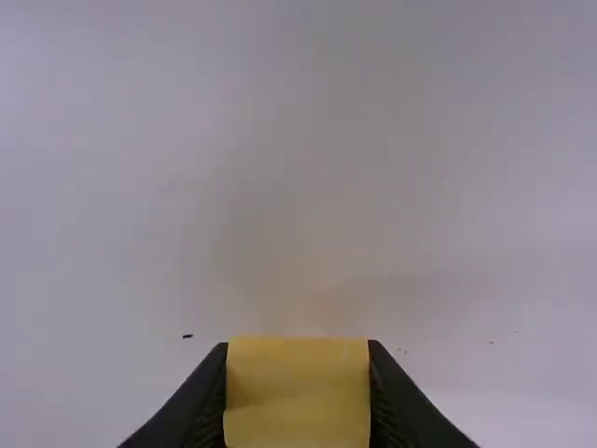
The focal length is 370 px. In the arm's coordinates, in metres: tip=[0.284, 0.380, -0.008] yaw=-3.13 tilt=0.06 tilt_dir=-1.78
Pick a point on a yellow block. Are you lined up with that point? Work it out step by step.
Yellow block: at (297, 392)
Where the gripper would land: (302, 362)
Offset right in the picture ≈ -0.002 m
Offset up in the picture ≈ 0.004 m
Picture right, in the arm's axes = (cos(yaw), sin(yaw)) = (cos(-3.13), sin(-3.13)) = (-1.000, -0.012)
Picture up, in the arm's axes = (-sin(yaw), cos(yaw)) = (0.012, -1.000)
Move = offset right × picture right + offset up × picture up = -0.002 × (-1.000, -0.012) + 0.004 × (0.012, -1.000) = (0.002, -0.004) m
Target = tip + move = (0.284, 0.380) + (0.002, -0.004) = (0.286, 0.376) m
Length of the move = √(0.002² + (-0.004)²) = 0.004 m
Lined up (within 0.02 m)? 0.004 < 0.02, so yes
